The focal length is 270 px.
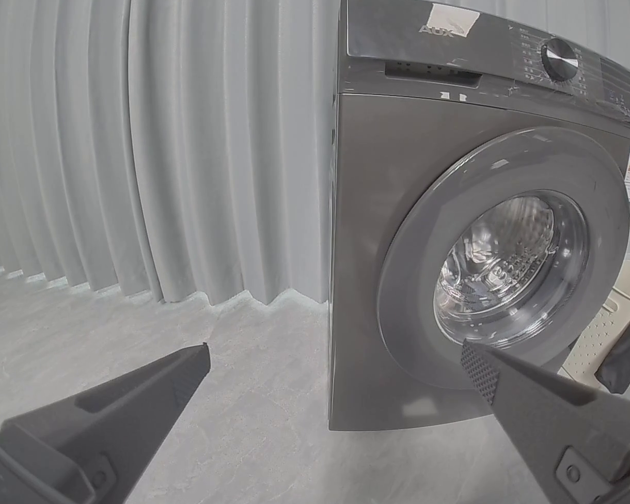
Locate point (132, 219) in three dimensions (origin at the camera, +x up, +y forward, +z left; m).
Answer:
(0.105, 0.903, 0.688)

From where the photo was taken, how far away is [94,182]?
843mm

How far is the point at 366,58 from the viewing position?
24.3 cm

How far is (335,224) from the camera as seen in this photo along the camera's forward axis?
1.164 feet

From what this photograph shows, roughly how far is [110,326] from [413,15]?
1258mm

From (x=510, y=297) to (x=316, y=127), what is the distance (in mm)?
682

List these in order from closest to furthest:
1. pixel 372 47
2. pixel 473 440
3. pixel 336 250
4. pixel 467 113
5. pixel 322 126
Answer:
1. pixel 372 47
2. pixel 467 113
3. pixel 336 250
4. pixel 473 440
5. pixel 322 126

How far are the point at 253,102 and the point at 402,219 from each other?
63.3cm

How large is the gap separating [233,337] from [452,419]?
710mm

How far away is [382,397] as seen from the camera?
52.5 cm

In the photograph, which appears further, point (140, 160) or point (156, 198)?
point (156, 198)

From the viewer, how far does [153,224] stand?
87.5 centimetres

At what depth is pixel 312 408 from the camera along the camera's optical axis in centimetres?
68.0

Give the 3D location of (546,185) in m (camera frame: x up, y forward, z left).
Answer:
(0.084, 0.293, -0.325)

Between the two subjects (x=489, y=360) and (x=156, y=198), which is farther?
(x=156, y=198)

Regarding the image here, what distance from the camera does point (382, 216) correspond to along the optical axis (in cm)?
34.4

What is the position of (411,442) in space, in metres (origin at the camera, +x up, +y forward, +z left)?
(-0.478, 0.576, -0.229)

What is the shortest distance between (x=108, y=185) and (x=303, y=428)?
39.76 inches

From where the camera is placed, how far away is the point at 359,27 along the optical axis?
0.231 meters

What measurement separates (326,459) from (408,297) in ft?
1.555

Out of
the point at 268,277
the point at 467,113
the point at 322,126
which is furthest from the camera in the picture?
the point at 268,277

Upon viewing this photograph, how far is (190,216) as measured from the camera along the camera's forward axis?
902 millimetres

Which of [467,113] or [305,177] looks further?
[305,177]
